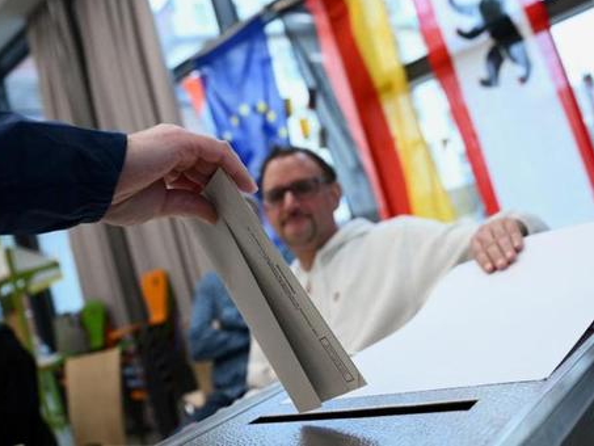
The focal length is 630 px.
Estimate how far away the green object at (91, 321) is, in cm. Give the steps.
Edge pixels: (91, 300), (97, 350)
True size ≈ 32.9 cm
Size in the image = sqrt((97 - 91)^2 + (350 - 300)^2) = 50 px
Distance from the camera = focal length * true size / size in the image = 630 * 32.9 / 50 = 414.5 cm
